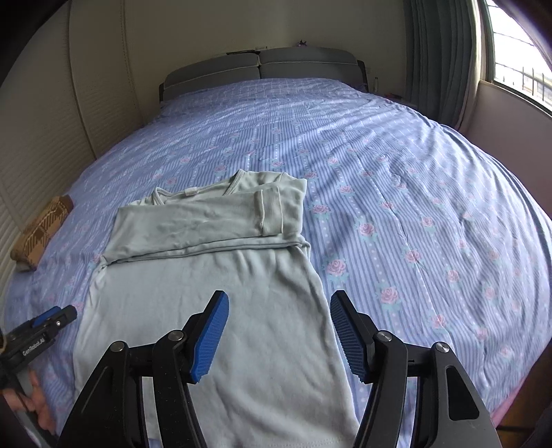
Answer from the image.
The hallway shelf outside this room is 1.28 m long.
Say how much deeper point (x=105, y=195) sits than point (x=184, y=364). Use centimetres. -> 31.7 centimeters
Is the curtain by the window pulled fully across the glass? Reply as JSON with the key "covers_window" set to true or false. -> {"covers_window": false}
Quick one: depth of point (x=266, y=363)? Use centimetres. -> 16.2 centimeters
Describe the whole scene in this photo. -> A bed with a striped, floral-patterned cover fills most of the room, and a pale grey-green garment is spread out on it, partly folded. Black gripper fingers, two of them with blue pads, reach in from the bottom edge. There is a window with a dark curtain at the right and a brown object on the left side of the bed.
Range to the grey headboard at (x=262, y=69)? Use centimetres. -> 139.0 centimeters
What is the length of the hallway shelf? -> 1.28 m
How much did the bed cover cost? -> The photo doesn't show what the bed cover cost.
